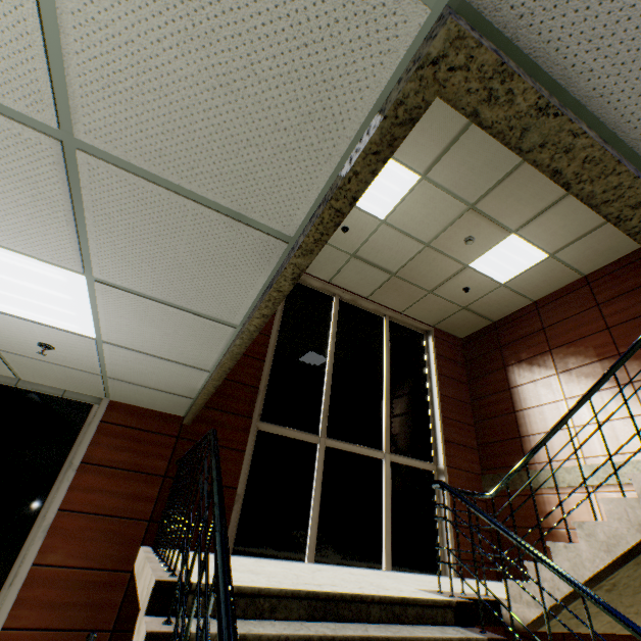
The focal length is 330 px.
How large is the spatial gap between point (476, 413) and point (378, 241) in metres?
4.56

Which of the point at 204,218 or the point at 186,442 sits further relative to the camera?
the point at 186,442

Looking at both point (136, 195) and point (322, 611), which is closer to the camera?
point (136, 195)

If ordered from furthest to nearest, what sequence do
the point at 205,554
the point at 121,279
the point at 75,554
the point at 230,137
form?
the point at 75,554 → the point at 121,279 → the point at 205,554 → the point at 230,137

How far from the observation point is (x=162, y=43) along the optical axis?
1000mm

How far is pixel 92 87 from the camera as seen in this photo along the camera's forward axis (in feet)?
3.70

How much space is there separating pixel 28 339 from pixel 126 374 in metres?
0.88

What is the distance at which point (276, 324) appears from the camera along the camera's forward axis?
6.12 metres

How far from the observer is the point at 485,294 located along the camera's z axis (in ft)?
23.2

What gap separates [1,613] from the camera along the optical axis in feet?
10.4

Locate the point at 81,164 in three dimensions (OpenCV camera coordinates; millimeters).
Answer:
(-1020, -662, 1389)

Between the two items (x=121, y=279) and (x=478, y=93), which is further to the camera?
(x=121, y=279)

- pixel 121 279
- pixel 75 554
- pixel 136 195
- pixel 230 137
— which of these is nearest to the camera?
pixel 230 137

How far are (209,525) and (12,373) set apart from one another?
120 inches

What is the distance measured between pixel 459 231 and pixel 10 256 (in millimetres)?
5856

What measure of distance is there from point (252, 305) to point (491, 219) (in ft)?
16.3

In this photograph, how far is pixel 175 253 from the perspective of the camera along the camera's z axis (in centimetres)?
179

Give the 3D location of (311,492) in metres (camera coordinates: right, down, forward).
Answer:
(-0.14, 2.76, 5.24)

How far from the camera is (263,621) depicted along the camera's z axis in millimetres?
2156

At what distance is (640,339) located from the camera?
303cm

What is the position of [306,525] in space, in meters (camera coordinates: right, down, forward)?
(-0.21, 3.13, 4.98)

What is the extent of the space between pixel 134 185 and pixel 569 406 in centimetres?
711

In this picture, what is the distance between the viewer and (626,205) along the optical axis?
1.19 meters
